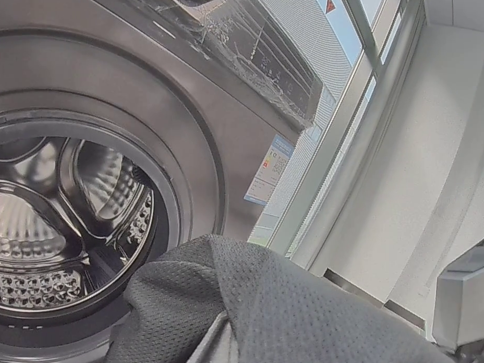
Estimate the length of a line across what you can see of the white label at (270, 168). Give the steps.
Real span ~ 11.1 cm
Edge pixels: (254, 202), (286, 139)
Span in the image = sqrt((286 - 254)**2 + (202 - 139)**2) = 71 px
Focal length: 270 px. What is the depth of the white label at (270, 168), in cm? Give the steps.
Depth = focal length * real span / span in the image = 270 * 11.1 / 71 = 42.2 cm
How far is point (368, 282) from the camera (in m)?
2.179
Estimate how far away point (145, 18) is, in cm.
21.5
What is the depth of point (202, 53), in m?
0.267
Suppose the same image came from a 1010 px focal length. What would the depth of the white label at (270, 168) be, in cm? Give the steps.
Depth = focal length * real span / span in the image = 1010 * 11.1 / 71 = 157.9 cm
